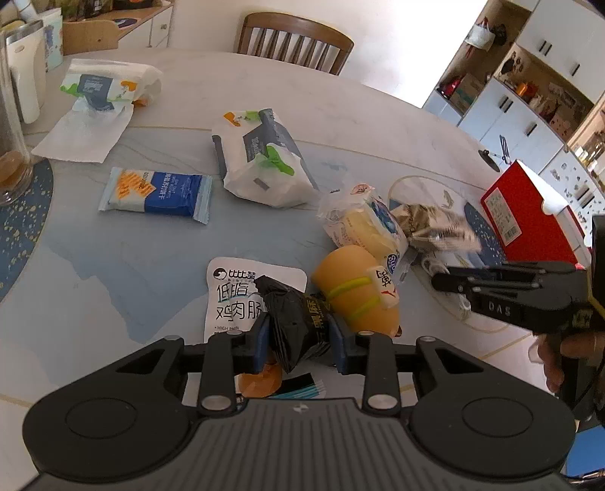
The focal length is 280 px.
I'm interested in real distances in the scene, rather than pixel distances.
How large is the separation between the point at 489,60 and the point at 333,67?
2335 mm

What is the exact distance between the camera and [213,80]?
373 mm

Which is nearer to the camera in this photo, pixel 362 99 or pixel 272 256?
pixel 272 256

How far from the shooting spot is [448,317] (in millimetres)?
256

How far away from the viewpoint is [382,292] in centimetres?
18.1

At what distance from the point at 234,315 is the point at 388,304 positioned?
10.5 cm

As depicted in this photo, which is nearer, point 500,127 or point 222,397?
point 222,397

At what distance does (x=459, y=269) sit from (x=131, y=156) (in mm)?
341

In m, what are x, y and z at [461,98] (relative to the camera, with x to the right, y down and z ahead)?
(1.630, -1.560, 2.218)

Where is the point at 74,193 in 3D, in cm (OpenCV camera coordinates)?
(-20.7, -5.4, 19.5)

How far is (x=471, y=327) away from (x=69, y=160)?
1.497ft

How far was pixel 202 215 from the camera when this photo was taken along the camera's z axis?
0.733 ft

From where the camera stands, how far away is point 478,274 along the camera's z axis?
22.1 cm

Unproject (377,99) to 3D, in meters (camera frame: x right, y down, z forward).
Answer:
(0.168, -0.332, 0.535)

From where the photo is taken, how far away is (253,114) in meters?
0.241

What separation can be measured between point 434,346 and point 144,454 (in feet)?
0.294

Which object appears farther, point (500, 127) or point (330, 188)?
point (500, 127)

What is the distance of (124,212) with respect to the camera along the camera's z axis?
204 millimetres

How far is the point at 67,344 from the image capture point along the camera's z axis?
13.5 centimetres

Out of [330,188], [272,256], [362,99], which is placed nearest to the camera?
[272,256]

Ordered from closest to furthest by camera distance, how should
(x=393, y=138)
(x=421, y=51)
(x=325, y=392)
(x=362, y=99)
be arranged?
(x=325, y=392) < (x=393, y=138) < (x=362, y=99) < (x=421, y=51)

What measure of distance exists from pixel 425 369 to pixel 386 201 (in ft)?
0.899

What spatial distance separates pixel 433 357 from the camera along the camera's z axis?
0.078m
